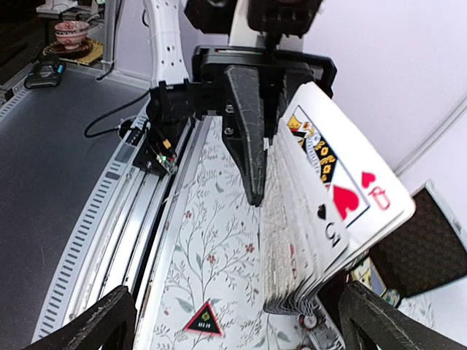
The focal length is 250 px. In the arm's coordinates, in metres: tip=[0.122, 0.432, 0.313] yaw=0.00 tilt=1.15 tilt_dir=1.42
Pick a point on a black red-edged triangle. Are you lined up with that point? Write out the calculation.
Black red-edged triangle: pixel (203, 322)
Where the gripper would land, going straight down: (174, 330)
Offset right in the image ≈ 0.043 m
Offset up in the image ≈ 0.017 m
Image right, in the arm's axes = (cos(yaw), sin(yaw)) = (cos(0.00), sin(0.00)) = (1.000, 0.000)
Image up, in the arm's axes = (-sin(yaw), cos(yaw)) = (0.000, 1.000)
Move = offset right * image right + offset up * image up = 0.043 * (1.000, 0.000) + 0.017 * (0.000, 1.000) = (0.043, 0.017) m
New position = tip + move = (0.122, 0.432) + (0.043, 0.017) = (0.165, 0.449) m
Distance to move = sqrt(0.043^2 + 0.017^2) = 0.046 m
Lined up (within 0.02 m)? 0.046 >= 0.02, so no
